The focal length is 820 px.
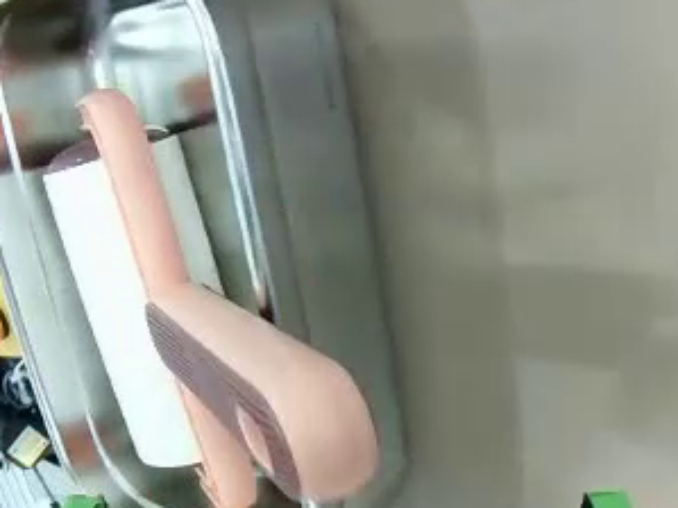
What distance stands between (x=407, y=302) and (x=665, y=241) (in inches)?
3.12

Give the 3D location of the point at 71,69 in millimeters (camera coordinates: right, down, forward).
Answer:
(-91, -63, 266)

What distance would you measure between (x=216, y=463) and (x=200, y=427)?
0.013m

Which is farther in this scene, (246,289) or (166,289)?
(246,289)

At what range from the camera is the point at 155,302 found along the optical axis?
0.206 metres

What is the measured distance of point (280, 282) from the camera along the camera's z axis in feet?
0.615

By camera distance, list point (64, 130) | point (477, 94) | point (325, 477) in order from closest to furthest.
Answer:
1. point (325, 477)
2. point (477, 94)
3. point (64, 130)

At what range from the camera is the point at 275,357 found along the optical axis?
0.141 metres

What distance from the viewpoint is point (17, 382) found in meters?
0.698

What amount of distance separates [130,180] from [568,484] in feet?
0.482

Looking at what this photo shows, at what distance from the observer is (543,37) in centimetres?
18.2

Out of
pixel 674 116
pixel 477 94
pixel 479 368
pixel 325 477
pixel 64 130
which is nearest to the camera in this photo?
pixel 325 477

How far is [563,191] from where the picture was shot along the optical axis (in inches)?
7.54

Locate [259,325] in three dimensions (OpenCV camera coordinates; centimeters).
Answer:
(-1.5, 1.4, 15.6)

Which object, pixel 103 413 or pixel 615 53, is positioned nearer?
pixel 615 53

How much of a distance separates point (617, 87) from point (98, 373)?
0.204 metres

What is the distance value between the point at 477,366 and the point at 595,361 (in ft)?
0.118

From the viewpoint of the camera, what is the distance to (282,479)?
14.6 centimetres

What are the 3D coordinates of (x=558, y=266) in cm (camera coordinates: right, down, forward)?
(5.4, 0.3, 19.9)

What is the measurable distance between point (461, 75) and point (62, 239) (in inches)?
6.00

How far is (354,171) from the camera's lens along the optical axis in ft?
0.708

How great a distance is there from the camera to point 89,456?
28.1cm

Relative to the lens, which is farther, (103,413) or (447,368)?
(103,413)
